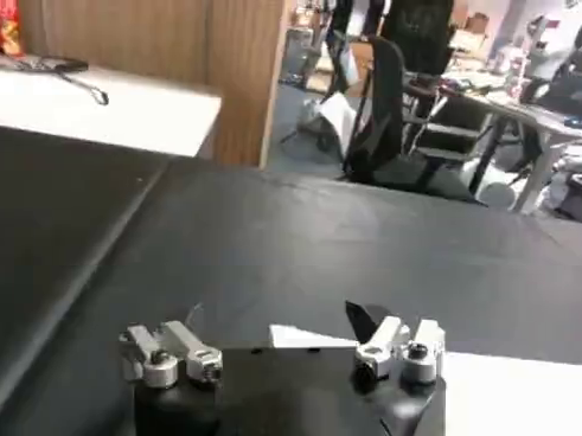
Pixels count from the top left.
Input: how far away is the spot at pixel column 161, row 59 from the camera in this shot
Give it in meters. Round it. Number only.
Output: 1.25
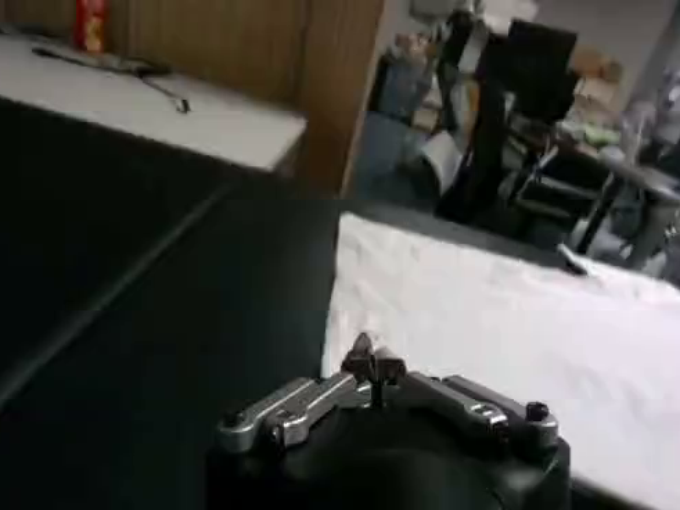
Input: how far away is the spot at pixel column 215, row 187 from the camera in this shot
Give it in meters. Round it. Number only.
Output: 0.61
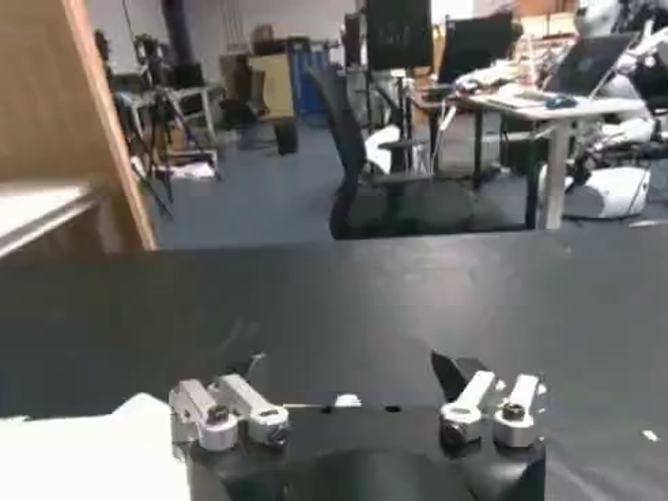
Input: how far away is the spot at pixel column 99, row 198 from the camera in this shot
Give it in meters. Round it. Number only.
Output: 1.19
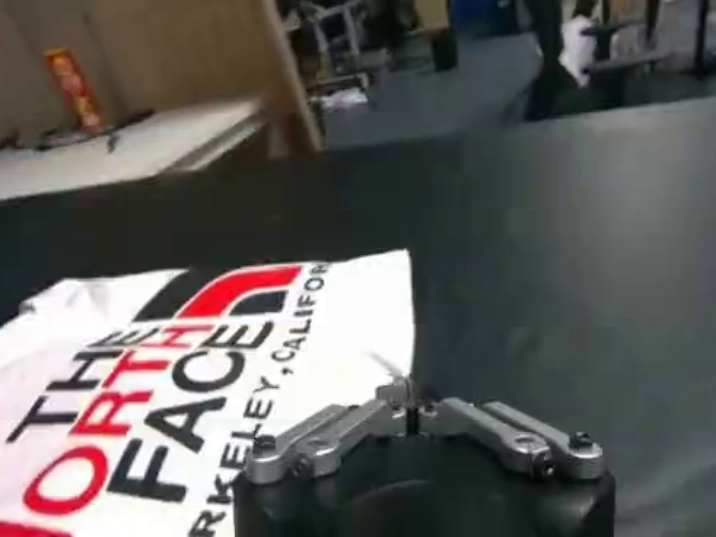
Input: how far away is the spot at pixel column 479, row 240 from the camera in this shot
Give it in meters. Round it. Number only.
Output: 0.33
